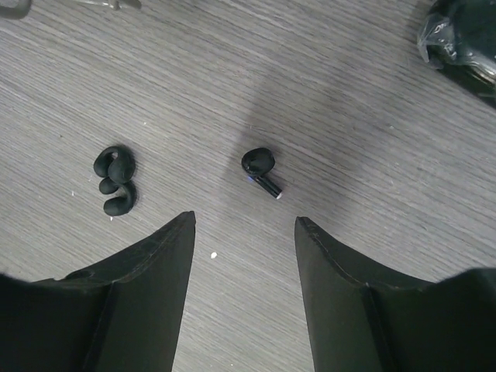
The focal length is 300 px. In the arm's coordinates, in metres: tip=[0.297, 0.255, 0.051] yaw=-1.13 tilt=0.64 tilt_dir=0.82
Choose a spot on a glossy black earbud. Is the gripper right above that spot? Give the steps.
Glossy black earbud: at (116, 164)
Spot straight below the gripper: (260, 199)
Gap right in the picture: about -0.089 m
Gap up in the picture: about 0.019 m
Picture right, in the arm's axes = (cos(yaw), sin(yaw)) = (cos(-1.13), sin(-1.13)) = (0.427, -0.904)
Picture up, in the arm's axes = (-sin(yaw), cos(yaw)) = (0.904, 0.427)
Move = gap right * picture right + gap up * picture up = -0.089 * (0.427, -0.904) + 0.019 * (0.904, 0.427) = (-0.021, 0.089) m
Goal = tip + move = (0.297, 0.255) + (-0.021, 0.089) = (0.276, 0.344) m
Distance to move = sqrt((-0.021)^2 + 0.089^2) = 0.091 m
Lined up (within 0.02 m)? 0.091 >= 0.02, so no
